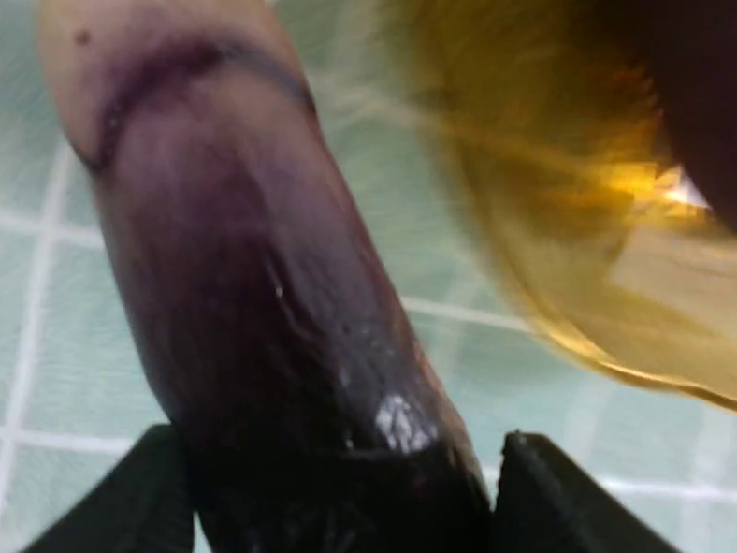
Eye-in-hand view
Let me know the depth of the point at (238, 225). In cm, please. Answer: 9 cm
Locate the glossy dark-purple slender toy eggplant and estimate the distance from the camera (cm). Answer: (251, 292), 10 cm
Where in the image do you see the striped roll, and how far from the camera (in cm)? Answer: no striped roll in this image
